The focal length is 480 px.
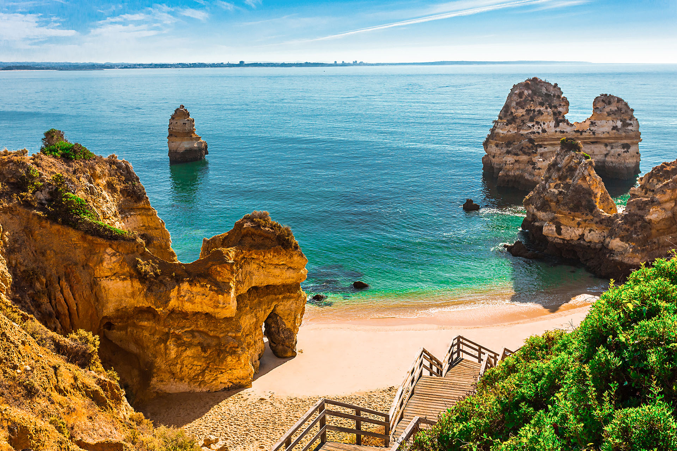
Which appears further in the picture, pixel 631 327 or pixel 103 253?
pixel 103 253

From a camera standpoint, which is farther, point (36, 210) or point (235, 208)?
point (235, 208)

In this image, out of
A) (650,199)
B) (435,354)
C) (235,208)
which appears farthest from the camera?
(235,208)

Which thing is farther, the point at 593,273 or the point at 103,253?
the point at 593,273

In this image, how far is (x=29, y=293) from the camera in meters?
18.2

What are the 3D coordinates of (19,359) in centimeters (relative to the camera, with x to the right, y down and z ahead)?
(-858, 360, 1287)

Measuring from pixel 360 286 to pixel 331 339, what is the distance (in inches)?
407

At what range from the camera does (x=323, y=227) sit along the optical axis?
182 feet

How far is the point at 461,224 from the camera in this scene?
56.8 metres

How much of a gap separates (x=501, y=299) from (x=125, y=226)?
28714 millimetres

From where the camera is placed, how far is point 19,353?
42.8 feet

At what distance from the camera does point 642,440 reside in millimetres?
8062

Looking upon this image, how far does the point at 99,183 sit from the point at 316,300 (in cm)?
1937

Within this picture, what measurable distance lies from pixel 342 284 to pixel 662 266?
1212 inches

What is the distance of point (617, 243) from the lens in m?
40.0

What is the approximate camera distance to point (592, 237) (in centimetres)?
4266

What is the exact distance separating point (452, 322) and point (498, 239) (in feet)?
62.8

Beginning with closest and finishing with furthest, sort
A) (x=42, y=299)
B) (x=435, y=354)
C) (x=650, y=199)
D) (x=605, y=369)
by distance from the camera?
(x=605, y=369) < (x=42, y=299) < (x=435, y=354) < (x=650, y=199)

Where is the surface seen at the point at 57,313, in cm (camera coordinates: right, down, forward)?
(-1125, 354, 1917)

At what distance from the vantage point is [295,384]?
80.6 feet

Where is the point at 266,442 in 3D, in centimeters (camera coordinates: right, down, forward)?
(-287, 869, 1916)

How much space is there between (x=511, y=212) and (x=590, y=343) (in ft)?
174

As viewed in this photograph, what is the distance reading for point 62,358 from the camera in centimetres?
1549
